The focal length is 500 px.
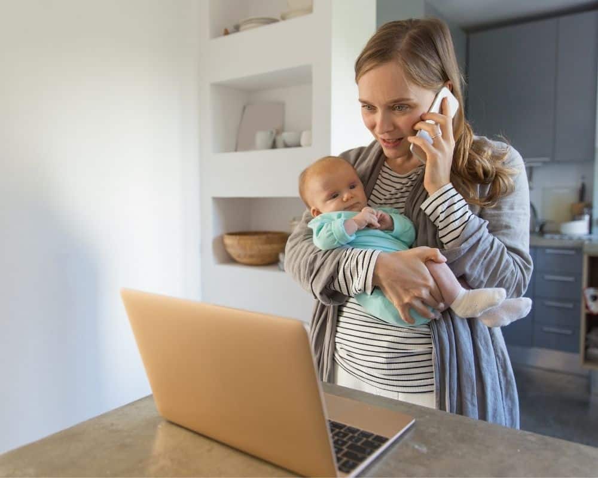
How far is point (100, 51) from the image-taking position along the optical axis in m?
2.16

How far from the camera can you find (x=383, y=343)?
1.10 meters

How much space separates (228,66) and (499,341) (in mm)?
1974

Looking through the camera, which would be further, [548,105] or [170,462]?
[548,105]

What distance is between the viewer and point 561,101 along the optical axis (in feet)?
11.9

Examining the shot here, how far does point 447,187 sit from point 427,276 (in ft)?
0.64

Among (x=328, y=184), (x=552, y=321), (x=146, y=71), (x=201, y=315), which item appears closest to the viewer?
(x=201, y=315)

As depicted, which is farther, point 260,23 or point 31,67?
point 260,23

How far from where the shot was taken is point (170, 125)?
8.24 ft

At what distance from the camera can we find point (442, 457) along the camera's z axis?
0.68 m

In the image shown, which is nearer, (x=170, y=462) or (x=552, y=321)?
(x=170, y=462)

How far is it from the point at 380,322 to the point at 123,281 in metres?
1.53

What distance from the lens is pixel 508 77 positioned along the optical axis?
12.6ft

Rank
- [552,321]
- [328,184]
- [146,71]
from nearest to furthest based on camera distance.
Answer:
[328,184] → [146,71] → [552,321]

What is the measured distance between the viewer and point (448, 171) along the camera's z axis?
3.48 feet

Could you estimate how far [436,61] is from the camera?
3.66 feet

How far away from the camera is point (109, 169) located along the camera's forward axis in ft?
7.23

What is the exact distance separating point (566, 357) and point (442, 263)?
300 cm

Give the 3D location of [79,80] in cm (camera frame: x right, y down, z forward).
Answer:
(-91, -66, 207)

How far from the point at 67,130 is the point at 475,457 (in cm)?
194

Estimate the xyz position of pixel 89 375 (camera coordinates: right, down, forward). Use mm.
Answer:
(-908, 592, 2164)

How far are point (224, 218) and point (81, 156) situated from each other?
2.88 feet

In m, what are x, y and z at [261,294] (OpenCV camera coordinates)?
(-0.19, 0.28, 2.53)
